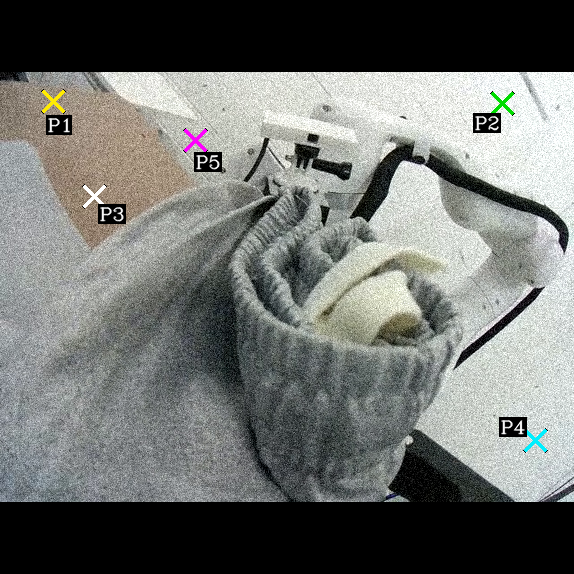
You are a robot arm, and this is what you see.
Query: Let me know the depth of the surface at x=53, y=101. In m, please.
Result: 0.35
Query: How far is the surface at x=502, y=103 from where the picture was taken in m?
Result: 1.22
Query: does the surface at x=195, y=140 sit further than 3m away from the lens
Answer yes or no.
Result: No.
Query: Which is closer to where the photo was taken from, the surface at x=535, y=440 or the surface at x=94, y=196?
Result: surface at x=94, y=196
